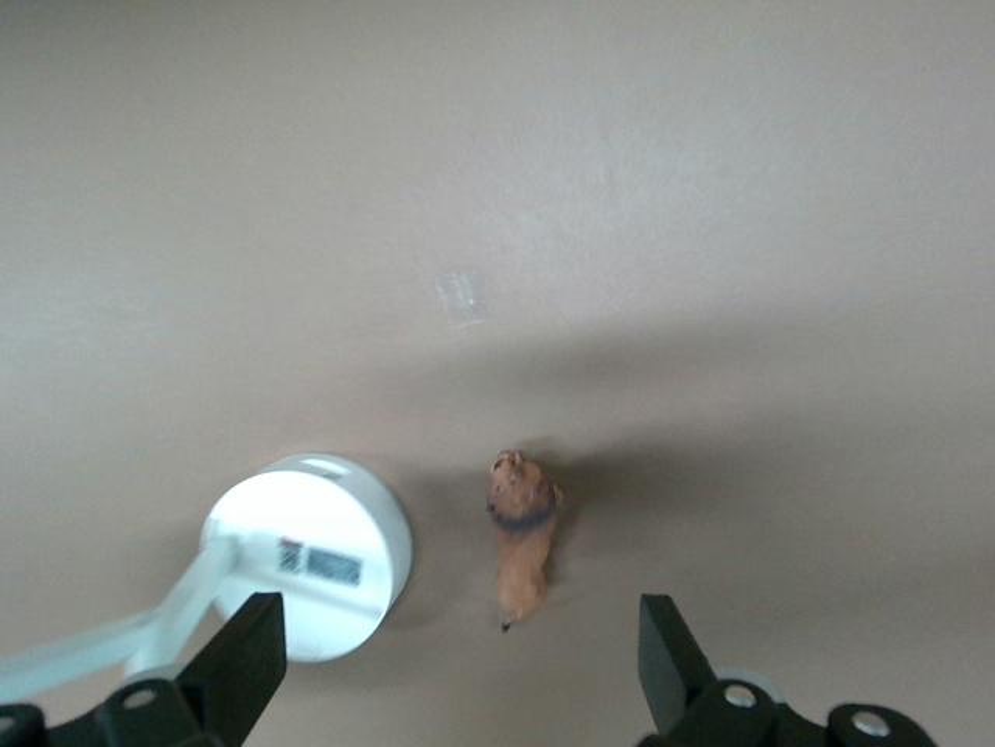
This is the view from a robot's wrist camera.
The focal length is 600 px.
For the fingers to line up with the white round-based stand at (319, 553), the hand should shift 9.5 cm left.
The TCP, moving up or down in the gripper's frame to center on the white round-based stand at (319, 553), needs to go 5.3 cm down.
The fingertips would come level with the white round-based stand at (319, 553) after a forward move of 17.6 cm.
